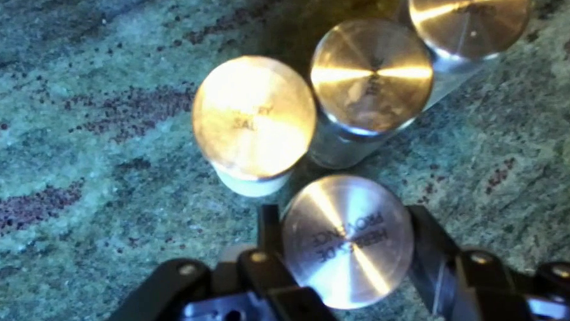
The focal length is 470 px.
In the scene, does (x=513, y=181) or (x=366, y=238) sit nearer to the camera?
(x=366, y=238)

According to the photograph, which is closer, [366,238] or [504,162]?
[366,238]

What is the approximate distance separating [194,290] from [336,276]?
0.161ft

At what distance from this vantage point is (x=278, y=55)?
263 millimetres

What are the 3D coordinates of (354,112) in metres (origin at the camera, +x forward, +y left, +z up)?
(0.168, -0.024, 0.017)

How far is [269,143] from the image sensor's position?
164 millimetres

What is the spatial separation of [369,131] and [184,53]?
13.6 cm

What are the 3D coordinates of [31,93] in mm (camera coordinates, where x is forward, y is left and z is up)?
(253, 141, 38)

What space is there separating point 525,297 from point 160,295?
80 millimetres

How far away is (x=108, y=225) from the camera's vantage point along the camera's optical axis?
244 millimetres

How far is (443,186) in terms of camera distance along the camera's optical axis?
10.15 inches

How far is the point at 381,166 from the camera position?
257 millimetres

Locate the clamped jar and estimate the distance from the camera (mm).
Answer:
(347,245), 141 mm

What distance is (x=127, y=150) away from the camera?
0.25 meters

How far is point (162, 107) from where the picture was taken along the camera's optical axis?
10.06 inches

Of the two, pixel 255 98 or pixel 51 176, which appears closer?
pixel 255 98

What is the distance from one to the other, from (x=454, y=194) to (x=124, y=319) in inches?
8.09

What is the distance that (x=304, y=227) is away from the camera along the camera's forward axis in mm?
144
